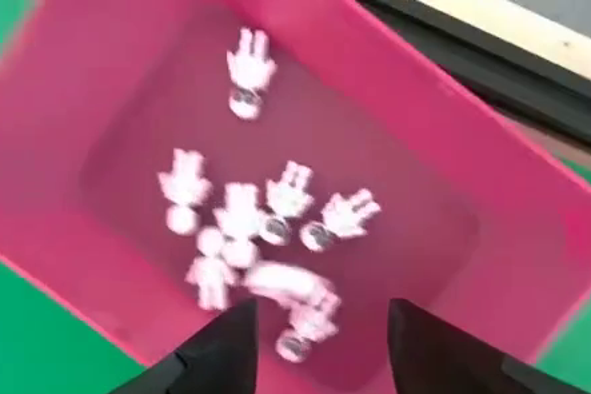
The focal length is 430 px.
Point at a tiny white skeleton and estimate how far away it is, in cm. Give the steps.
Position in the image: (251, 67)
Edges: (251, 31), (251, 119)
Apparent size = 119 − 31 = 88 px
Physical size ≈ 3.5 cm
Distance from the camera = focal length × physical size / apparent size = 430 × 3.5 / 88 = 17.1 cm
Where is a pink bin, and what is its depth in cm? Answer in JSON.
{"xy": [488, 245], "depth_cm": 18.3}
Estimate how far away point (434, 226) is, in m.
0.186
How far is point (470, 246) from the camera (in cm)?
18.6
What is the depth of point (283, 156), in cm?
18.8
